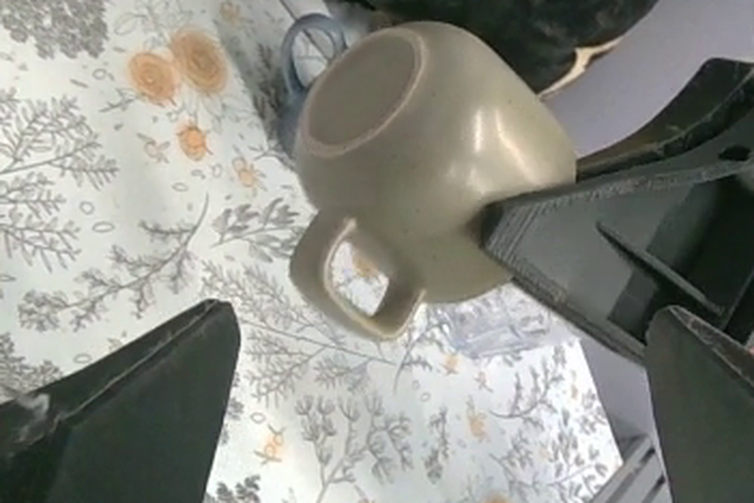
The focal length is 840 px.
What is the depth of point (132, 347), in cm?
12.0
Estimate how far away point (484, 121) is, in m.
0.20
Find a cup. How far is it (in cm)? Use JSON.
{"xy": [419, 132], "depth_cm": 19.8}
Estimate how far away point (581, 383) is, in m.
0.76
